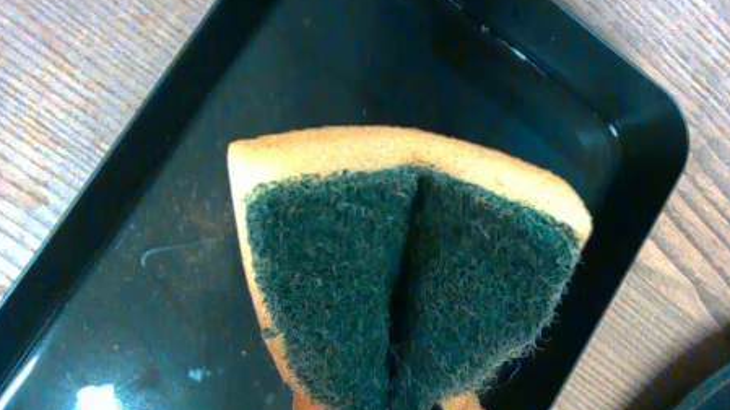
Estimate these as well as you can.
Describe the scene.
A yellow sponge with a dark green scouring side is held, pinched into a fold, over a black tray. The tray rests on a wood-grain surface, and part of another dark object shows at the lower right corner.
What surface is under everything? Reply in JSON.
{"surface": "wood-grain surface"}
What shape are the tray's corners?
Rounded
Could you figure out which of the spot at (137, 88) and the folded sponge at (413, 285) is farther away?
The spot at (137, 88)
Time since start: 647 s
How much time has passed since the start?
647 seconds have passed since the start.
